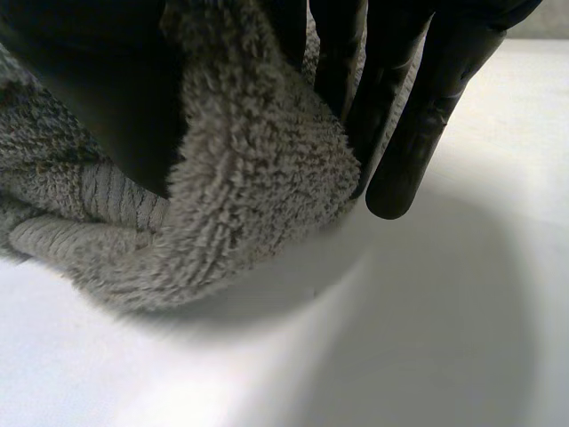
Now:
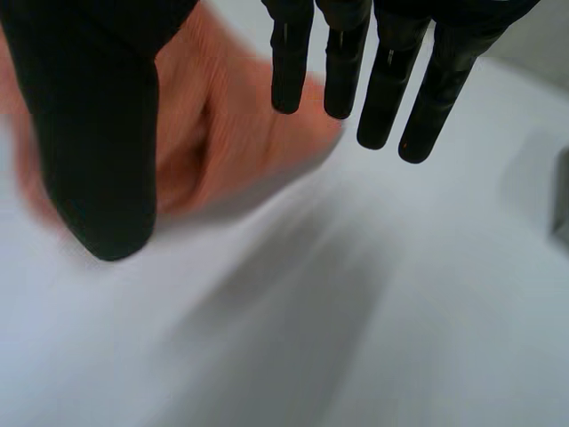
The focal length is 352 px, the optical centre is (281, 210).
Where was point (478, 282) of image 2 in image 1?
out of view
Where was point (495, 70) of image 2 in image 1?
out of view
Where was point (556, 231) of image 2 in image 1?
out of view
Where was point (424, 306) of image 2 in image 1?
out of view
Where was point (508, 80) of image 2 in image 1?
out of view
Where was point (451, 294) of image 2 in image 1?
out of view
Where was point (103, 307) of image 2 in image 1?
out of view
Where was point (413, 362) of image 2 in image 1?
out of view
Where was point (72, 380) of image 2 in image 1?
out of view
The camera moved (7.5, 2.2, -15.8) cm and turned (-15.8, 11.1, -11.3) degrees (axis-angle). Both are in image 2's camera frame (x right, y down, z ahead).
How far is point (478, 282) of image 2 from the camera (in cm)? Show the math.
Same point in image 1: out of view, so can't triangulate
Depth by eye: about 26.1 cm
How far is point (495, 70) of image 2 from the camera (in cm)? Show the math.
Same point in image 1: out of view, so can't triangulate
Depth by eye: about 60.0 cm
